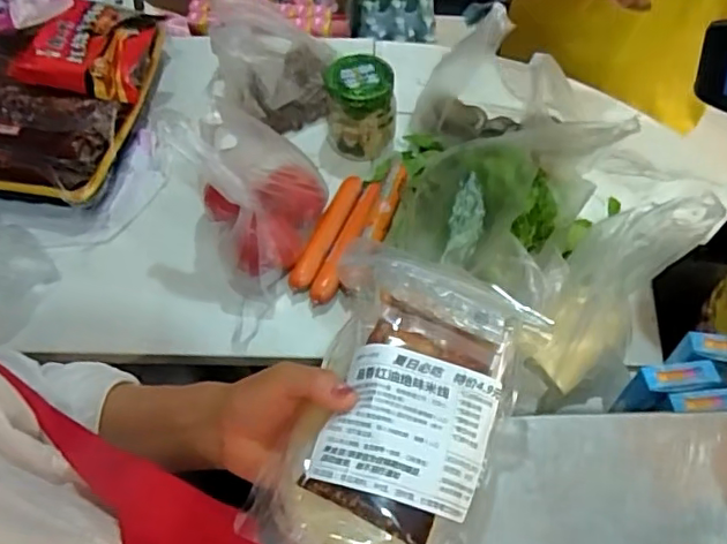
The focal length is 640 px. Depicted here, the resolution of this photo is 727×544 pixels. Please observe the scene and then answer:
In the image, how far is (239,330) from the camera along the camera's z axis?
72.7 centimetres

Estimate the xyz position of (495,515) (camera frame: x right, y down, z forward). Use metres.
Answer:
(0.087, 0.161, 0.425)

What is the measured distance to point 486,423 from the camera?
356 mm

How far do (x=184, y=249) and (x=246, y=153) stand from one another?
15.1 cm

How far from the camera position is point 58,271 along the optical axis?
75.6cm

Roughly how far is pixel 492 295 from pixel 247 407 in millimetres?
166

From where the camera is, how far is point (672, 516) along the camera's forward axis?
42.9cm

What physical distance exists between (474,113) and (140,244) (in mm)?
461

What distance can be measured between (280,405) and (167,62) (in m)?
0.743

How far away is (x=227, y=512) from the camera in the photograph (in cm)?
38.7

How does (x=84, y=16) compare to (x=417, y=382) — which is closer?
(x=417, y=382)

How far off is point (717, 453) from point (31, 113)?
78.4 centimetres

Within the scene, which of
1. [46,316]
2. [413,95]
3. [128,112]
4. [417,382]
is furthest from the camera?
[413,95]

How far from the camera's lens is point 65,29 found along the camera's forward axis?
2.530 feet

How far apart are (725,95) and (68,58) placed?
691mm

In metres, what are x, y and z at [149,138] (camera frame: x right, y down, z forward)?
(-0.285, -0.177, 0.858)

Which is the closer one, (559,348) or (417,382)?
(417,382)

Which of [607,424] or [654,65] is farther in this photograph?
[654,65]

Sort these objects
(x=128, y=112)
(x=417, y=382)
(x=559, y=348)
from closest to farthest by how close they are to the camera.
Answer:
(x=417, y=382), (x=559, y=348), (x=128, y=112)

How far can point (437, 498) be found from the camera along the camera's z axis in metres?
0.332

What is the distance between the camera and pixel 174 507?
1.186ft

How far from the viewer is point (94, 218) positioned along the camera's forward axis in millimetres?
789

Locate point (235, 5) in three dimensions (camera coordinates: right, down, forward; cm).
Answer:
(-16.3, -34.1, 82.2)
